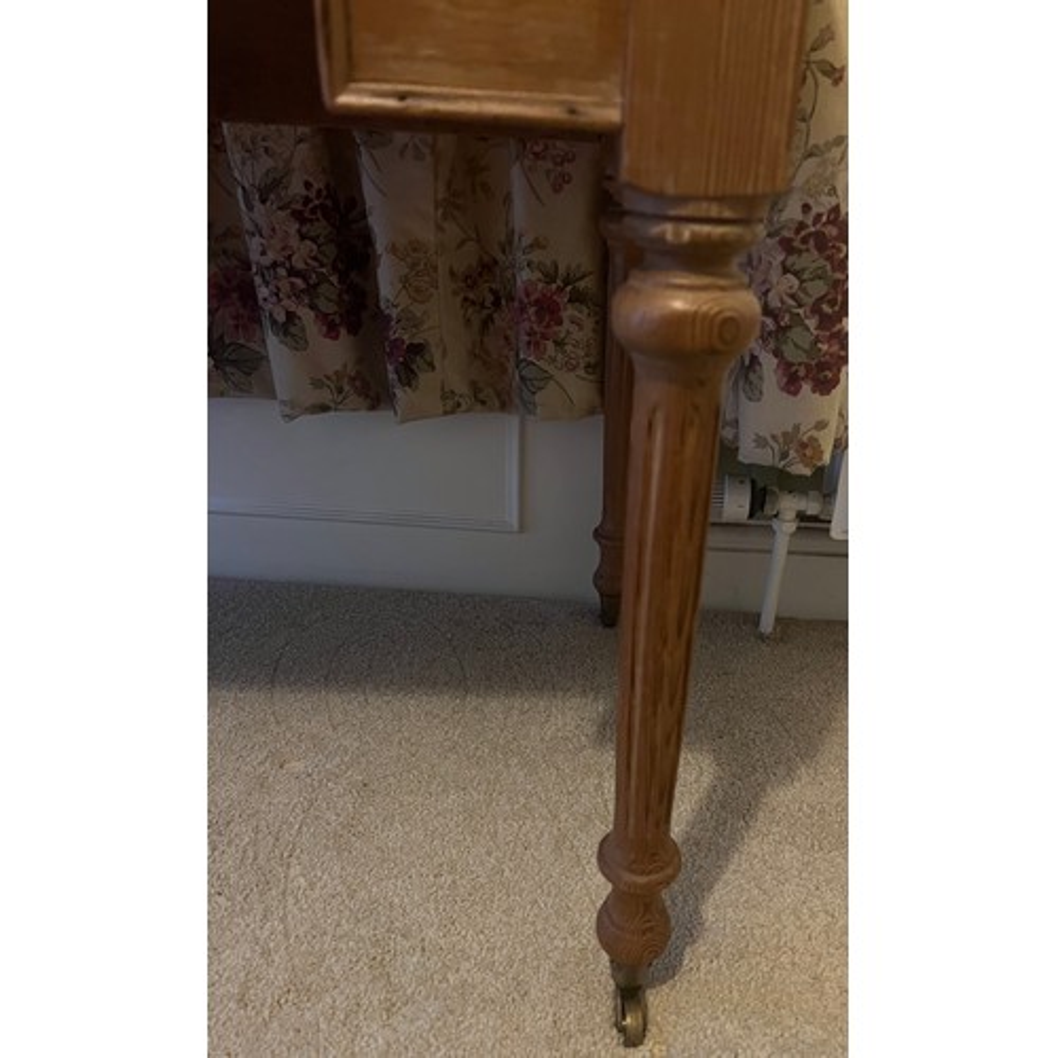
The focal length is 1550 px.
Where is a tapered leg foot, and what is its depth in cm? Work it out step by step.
Pixel: (667, 553)
Endpoints: (629, 1042), (692, 204)
Size in pixels = √((692 - 629)² + (1042 - 204)²) = 840 px
Actual size ≈ 50.6 cm
Depth = focal length · actual size / size in pixels = 1550 · 50.6 / 840 = 93.4 cm
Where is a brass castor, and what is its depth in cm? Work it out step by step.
Pixel: (631, 1014)
Endpoints: (629, 989), (633, 1046)
Size in pixels = √((633 - 629)² + (1046 - 989)²) = 57 px
Actual size ≈ 3.9 cm
Depth = focal length · actual size / size in pixels = 1550 · 3.9 / 57 = 106.1 cm
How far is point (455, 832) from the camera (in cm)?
123.9
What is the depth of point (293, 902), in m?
1.162
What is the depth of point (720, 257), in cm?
88.1
